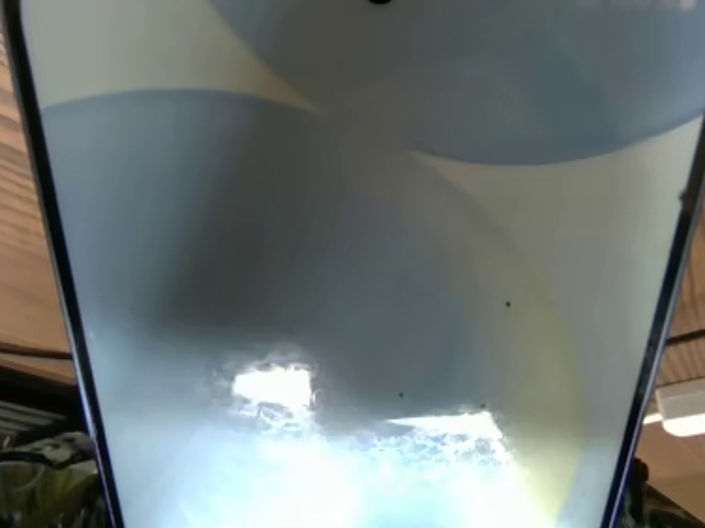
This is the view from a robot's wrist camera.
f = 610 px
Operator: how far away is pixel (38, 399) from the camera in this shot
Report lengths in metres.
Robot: 0.361 metres
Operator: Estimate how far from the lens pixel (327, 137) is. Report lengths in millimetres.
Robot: 65 millimetres
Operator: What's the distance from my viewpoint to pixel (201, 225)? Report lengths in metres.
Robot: 0.070 metres
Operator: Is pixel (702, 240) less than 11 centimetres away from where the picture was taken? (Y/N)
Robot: N
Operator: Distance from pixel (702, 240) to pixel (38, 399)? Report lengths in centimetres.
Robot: 35.9 centimetres
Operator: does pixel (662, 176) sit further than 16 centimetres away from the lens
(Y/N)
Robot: N
